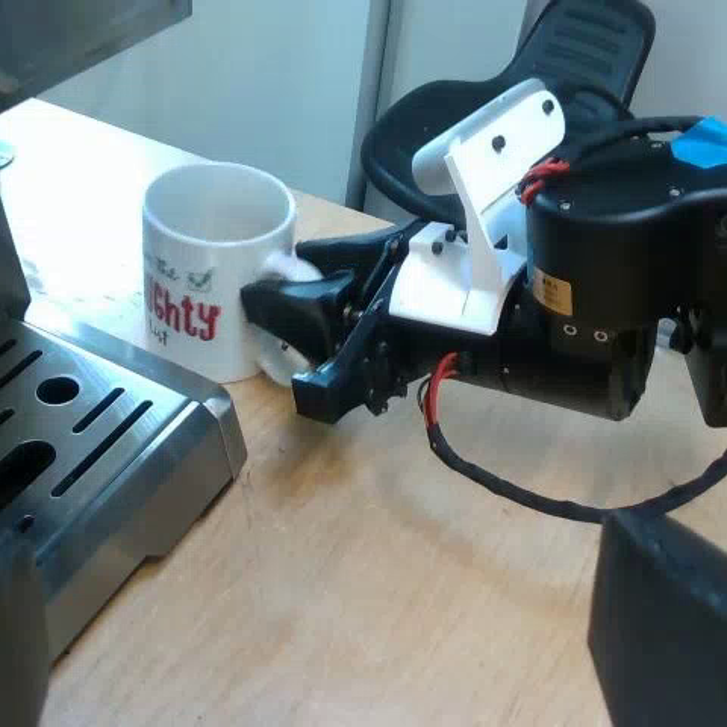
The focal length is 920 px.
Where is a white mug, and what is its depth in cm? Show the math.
Position in the image: (220, 220)
Edges: (231, 164), (231, 380)
Size in the image = 380 − 164 = 216 px
Real size ≈ 11.9 cm
Depth = focal length × real size / size in the image = 920 × 11.9 / 216 = 50.7 cm
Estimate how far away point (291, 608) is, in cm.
40.6
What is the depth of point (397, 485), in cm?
46.5
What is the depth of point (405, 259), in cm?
40.6
